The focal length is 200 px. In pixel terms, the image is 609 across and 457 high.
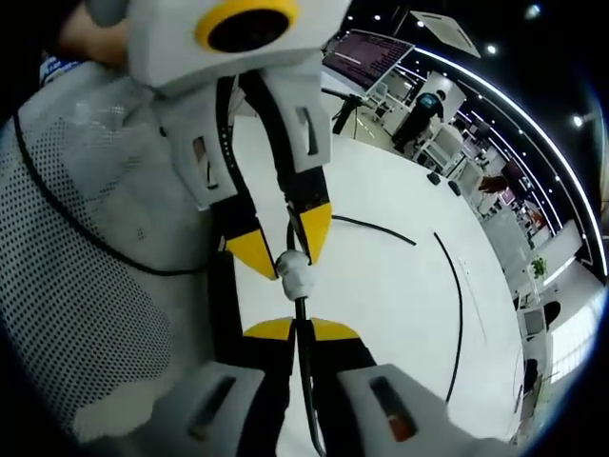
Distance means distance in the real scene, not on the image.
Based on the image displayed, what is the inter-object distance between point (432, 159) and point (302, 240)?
3.171 meters

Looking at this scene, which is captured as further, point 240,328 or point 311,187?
point 240,328

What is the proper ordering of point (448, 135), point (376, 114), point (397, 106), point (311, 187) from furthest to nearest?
point (376, 114) → point (397, 106) → point (448, 135) → point (311, 187)

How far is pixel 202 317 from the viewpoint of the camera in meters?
0.182

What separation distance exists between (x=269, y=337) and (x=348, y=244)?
0.830 ft

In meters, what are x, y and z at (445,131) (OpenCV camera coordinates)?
(1.969, -1.378, 2.029)

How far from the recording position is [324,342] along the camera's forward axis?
0.081m

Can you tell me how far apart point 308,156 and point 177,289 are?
7.64 inches

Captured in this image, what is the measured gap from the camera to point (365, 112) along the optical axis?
421.4cm

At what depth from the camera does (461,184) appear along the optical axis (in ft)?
5.782

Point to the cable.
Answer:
(298, 309)

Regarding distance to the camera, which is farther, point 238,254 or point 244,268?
point 244,268

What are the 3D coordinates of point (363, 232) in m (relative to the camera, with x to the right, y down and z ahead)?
(0.106, 0.003, 0.346)

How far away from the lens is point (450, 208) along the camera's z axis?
2.114 ft

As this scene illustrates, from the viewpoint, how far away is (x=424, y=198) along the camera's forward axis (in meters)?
0.562

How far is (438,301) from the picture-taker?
12.70 inches

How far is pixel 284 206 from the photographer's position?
0.312m

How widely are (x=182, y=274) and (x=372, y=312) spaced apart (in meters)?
0.253
